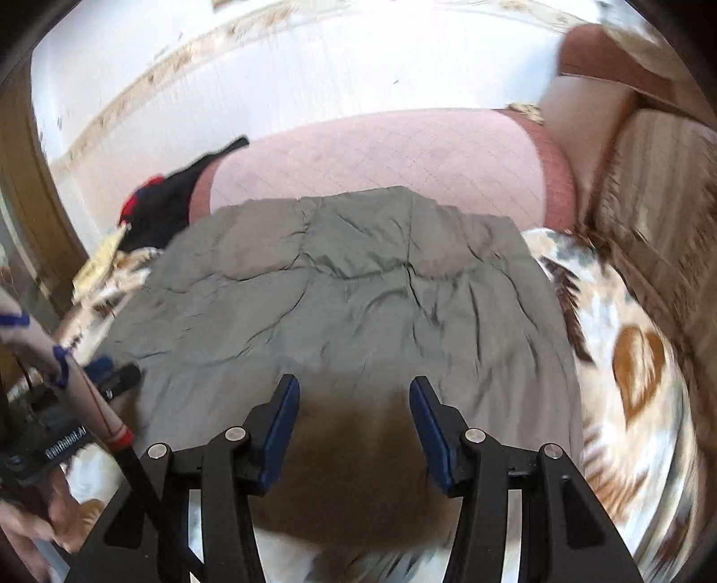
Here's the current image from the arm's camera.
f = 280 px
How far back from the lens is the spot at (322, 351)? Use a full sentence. The distance from the camera to the spot at (322, 351) comes out to 181 mm.
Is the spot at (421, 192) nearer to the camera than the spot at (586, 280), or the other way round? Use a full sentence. Of the spot at (586, 280) and the spot at (421, 192), the camera is closer to the spot at (586, 280).
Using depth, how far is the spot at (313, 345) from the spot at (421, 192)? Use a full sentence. Taking depth into account, the spot at (313, 345) and the spot at (421, 192) are 352 mm apart.
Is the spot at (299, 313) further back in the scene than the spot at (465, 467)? yep
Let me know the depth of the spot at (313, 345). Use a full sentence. Seen from the camera, the spot at (313, 345) lies at a depth of 185 mm.
